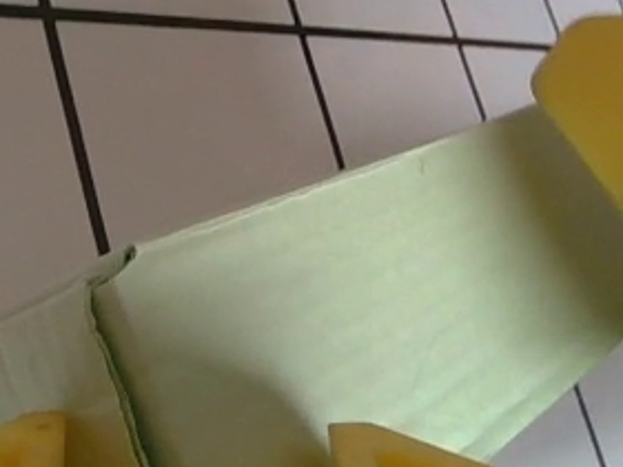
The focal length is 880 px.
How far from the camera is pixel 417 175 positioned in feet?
0.426

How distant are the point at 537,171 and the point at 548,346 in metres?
0.032

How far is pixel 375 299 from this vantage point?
0.371 feet

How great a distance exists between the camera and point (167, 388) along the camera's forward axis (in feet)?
0.285

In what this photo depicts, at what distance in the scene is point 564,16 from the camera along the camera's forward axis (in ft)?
1.495

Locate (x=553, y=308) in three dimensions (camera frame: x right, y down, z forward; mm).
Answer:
(36, 11, 142)

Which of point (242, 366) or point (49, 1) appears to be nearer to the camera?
point (242, 366)

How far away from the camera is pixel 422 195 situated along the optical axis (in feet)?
0.422

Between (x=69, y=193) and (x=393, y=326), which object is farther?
(x=69, y=193)

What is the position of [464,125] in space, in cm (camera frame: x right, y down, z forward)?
(5.9, -4.3, 35.2)

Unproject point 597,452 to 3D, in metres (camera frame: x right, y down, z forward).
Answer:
(0.104, 0.080, 0.351)

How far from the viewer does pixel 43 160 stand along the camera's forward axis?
0.201m

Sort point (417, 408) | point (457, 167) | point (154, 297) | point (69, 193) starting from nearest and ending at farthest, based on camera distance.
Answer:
point (154, 297) → point (417, 408) → point (457, 167) → point (69, 193)

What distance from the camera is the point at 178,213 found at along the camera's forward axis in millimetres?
229

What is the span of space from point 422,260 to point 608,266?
5.1 centimetres

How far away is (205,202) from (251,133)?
3.2 centimetres

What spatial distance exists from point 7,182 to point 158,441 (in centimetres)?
12.4

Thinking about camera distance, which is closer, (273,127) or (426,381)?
(426,381)

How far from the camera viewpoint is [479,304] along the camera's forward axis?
12.9 cm

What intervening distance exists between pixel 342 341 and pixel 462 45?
285 millimetres

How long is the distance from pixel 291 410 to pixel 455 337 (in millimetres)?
33

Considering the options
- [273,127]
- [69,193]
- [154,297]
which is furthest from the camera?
[273,127]

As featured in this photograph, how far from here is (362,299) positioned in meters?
0.111
